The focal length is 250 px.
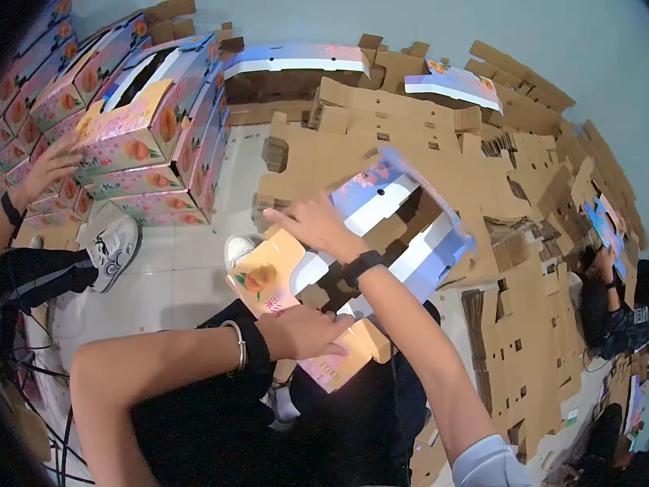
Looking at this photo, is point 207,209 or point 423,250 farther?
point 207,209

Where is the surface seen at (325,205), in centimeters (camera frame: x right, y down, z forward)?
(0.1, -5.9, 39.1)

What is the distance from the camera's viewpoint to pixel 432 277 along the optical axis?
422 millimetres

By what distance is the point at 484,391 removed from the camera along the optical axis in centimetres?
51.0

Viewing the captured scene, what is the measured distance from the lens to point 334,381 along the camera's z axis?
13.64 inches

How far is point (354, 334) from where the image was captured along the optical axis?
14.09 inches

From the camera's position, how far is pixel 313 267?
38.9 centimetres

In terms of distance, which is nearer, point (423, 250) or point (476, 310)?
point (423, 250)

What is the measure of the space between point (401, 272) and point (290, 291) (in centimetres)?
19.4

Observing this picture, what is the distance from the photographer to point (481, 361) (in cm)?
54.1

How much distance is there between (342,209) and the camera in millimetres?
426

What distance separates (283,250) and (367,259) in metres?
0.131

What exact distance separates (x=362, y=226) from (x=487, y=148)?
916 millimetres

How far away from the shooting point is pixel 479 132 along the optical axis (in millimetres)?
660

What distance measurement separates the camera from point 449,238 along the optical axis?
0.433m

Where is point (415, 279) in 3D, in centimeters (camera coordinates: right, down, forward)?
(16.4, 6.5, 42.4)

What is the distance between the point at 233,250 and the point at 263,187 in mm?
164

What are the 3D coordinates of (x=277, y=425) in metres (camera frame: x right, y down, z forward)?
(-0.109, 0.387, 0.421)

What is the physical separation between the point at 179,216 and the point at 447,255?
2.085 feet

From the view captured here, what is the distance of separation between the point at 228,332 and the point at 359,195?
12.51 inches
